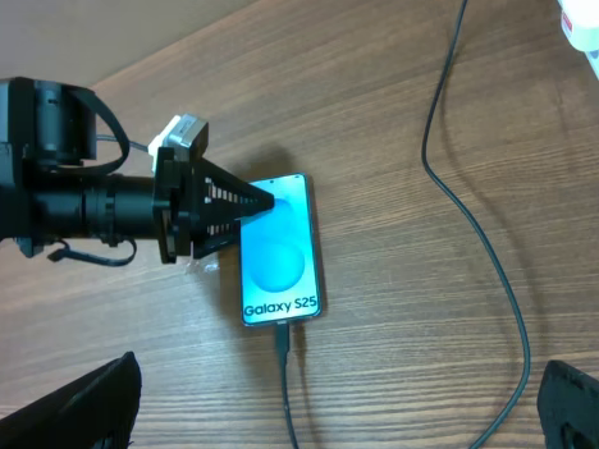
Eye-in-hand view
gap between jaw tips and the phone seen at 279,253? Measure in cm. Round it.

Approx. 29 cm.

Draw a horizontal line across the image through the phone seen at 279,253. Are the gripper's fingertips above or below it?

Below.

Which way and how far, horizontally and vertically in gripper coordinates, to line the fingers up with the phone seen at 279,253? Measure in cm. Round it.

6 cm left and 11 cm down.

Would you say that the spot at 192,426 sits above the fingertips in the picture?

No.

